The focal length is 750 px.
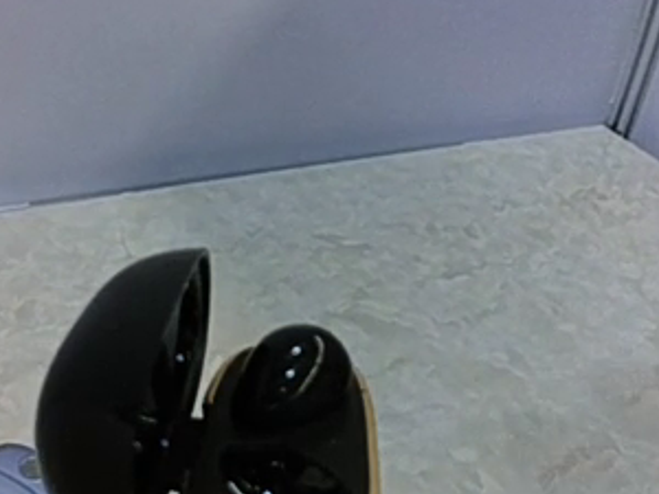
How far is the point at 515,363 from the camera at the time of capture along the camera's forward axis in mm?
520

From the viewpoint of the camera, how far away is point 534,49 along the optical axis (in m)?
0.820

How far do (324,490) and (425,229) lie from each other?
57.7 centimetres

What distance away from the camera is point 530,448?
1.490 feet

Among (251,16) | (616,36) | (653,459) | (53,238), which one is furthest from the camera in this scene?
(616,36)

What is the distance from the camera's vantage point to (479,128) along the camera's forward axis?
2.764ft

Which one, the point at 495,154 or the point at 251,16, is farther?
the point at 495,154

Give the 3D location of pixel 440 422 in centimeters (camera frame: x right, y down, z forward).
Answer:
(7.0, 11.1, 46.0)

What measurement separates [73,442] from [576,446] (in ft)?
1.459

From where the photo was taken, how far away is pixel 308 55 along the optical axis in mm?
659

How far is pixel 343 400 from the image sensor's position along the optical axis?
0.091 m

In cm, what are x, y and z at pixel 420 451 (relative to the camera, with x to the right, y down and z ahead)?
(5.6, 12.3, 43.7)

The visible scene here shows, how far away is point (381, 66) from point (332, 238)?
20.1 cm

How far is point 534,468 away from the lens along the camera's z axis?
43.9 centimetres

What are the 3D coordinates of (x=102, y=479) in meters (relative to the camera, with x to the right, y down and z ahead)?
(-0.023, 0.024, 0.071)

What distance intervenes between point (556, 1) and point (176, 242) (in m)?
0.522

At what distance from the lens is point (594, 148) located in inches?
34.67

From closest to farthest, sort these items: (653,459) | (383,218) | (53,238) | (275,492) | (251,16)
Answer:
(275,492) < (653,459) < (53,238) < (251,16) < (383,218)

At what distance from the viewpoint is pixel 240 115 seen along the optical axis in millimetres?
655

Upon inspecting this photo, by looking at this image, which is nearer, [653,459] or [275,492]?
[275,492]

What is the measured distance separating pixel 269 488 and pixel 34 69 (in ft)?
1.714

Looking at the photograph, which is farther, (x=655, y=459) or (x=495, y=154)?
(x=495, y=154)

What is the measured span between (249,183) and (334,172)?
89 millimetres
